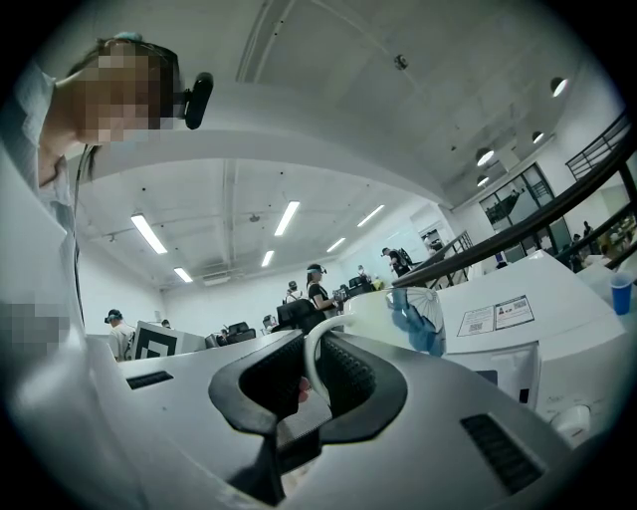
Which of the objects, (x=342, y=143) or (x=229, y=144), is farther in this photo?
(x=342, y=143)

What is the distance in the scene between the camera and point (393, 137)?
2357 millimetres

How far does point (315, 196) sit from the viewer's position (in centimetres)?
381.6

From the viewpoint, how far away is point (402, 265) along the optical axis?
294.0cm

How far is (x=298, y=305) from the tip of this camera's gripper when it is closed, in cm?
124.1

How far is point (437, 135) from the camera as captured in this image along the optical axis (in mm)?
2338

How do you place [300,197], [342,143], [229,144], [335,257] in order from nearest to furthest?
[229,144] → [342,143] → [300,197] → [335,257]

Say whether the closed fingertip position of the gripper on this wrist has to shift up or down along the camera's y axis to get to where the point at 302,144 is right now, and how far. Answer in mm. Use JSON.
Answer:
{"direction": "up", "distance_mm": 886}

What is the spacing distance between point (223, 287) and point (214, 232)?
229.0cm

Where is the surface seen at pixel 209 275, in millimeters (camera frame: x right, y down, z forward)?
(-3644, 695, 4389)

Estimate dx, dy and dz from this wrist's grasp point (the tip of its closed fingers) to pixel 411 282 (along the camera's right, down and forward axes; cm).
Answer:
(60.1, 12.3, 75.2)

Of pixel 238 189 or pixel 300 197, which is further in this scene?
pixel 300 197

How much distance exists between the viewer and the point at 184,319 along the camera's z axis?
3773mm

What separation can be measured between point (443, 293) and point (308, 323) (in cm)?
113.4

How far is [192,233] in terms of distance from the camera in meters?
2.962

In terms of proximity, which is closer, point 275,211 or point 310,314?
point 310,314

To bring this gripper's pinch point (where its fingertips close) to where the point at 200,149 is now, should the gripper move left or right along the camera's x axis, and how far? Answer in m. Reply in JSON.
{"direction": "left", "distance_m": 0.728}

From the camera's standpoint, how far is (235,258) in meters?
4.786

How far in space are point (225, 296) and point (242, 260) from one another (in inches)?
54.25

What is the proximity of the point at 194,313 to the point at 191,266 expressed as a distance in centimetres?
156.6

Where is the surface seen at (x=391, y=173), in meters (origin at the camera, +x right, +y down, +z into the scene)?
(0.963, -1.059, 1.714)

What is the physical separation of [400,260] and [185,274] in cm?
539.6

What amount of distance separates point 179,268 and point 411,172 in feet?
18.086

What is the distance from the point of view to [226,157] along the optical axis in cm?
82.8

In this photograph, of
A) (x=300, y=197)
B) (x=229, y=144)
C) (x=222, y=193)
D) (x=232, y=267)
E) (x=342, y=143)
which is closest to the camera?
(x=229, y=144)

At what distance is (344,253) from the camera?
5.564 meters

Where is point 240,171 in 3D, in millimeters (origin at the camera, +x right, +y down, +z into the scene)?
(-1394, -1489, 2324)
